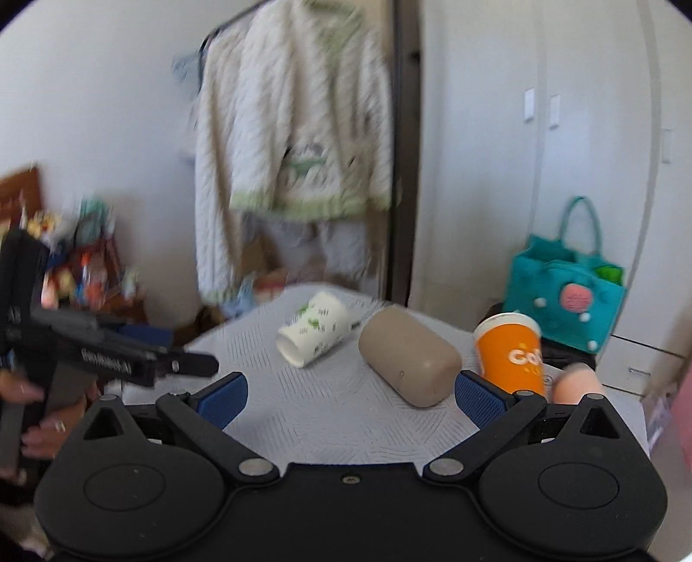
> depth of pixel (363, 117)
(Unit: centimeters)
82.4 cm
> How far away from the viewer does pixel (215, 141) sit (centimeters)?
83.5 cm
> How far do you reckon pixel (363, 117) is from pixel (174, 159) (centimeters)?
91.9 cm
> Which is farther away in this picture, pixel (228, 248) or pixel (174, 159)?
pixel (174, 159)
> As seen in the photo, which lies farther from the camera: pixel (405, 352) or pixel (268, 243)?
pixel (268, 243)
